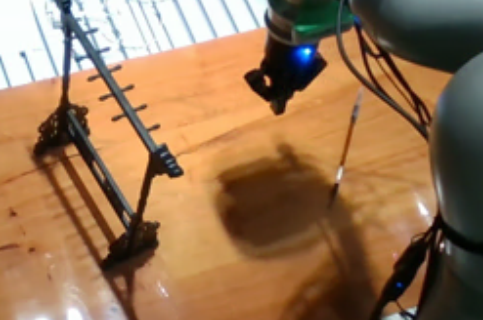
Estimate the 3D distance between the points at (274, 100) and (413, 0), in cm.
45.4
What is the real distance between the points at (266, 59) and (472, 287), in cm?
49.6
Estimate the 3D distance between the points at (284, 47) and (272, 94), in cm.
11.0
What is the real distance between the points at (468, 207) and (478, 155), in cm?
6.4
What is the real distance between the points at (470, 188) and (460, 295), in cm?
15.8
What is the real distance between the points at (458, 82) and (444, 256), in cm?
20.9
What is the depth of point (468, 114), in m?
0.76
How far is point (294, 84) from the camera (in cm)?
129.4
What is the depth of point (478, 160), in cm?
76.3
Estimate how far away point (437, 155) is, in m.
0.81
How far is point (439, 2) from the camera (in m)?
0.86
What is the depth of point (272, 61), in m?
1.24
